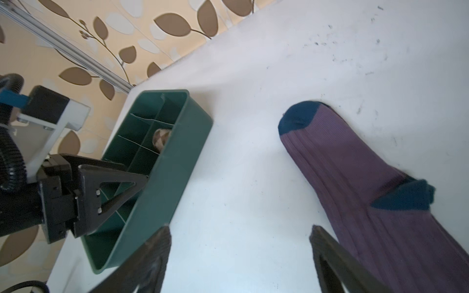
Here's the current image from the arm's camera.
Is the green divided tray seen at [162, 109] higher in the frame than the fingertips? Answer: yes
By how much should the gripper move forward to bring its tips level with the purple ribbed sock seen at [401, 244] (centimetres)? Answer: 3.2 cm
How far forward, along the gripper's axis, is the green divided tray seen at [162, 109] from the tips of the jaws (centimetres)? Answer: 31.1 cm
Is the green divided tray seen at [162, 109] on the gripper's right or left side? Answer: left
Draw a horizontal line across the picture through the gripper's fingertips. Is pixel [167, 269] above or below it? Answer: below
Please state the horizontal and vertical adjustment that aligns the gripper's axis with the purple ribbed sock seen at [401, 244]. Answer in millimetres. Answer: 150 mm to the right, 59 mm down
